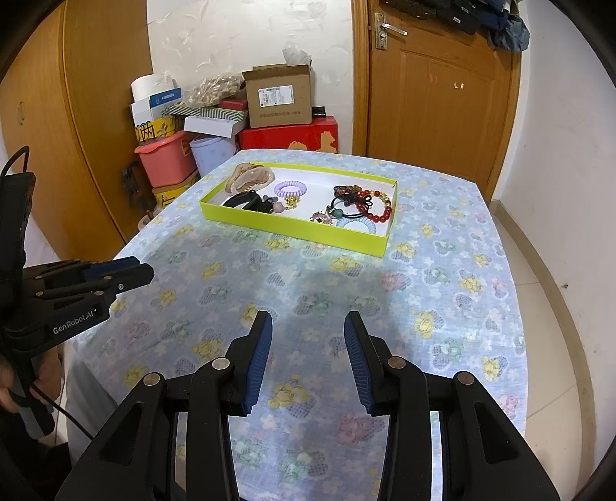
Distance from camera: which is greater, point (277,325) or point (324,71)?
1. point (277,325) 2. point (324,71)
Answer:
2.
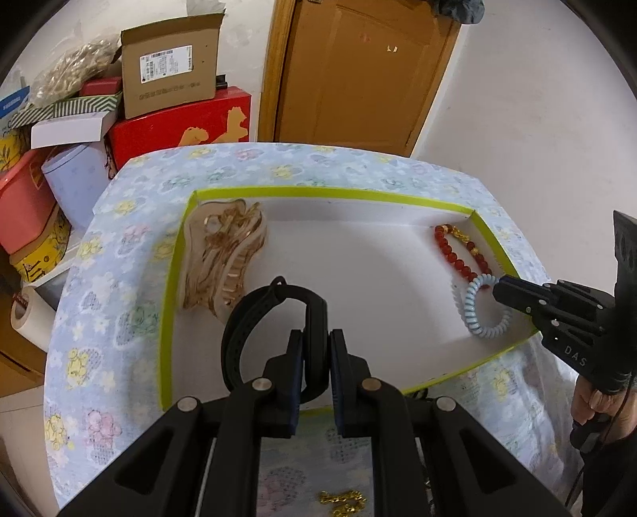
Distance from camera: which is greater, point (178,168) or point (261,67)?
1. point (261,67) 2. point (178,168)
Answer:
1.
